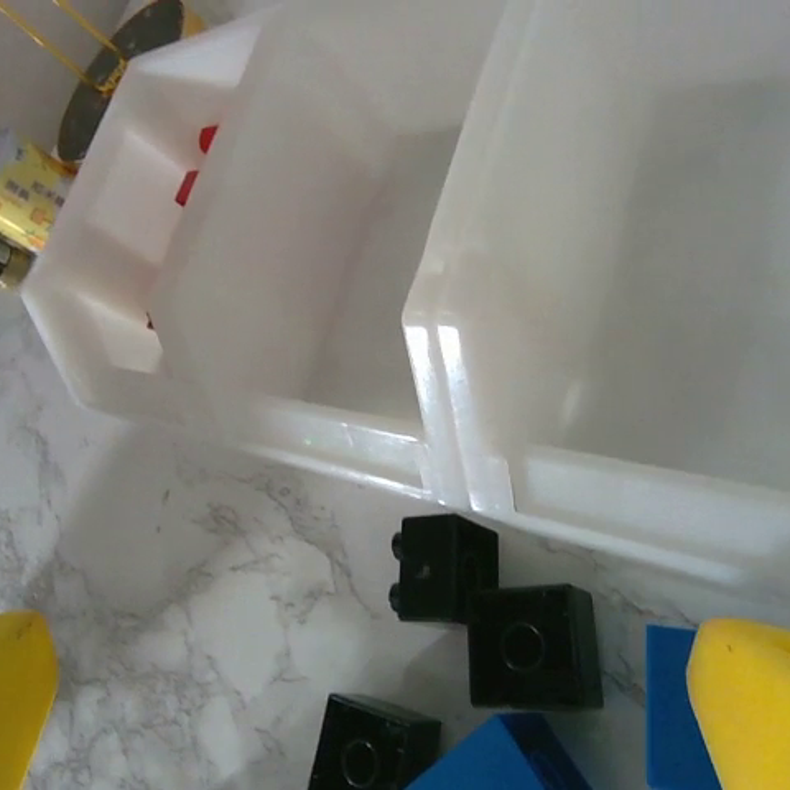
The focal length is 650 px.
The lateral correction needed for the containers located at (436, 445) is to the right.
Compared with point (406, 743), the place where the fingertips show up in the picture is higher.
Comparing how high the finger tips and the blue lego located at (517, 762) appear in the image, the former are higher.
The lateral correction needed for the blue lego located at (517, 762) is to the right.
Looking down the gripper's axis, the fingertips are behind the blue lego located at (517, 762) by 38 millimeters.
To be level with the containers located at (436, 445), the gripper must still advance 93 millimeters.
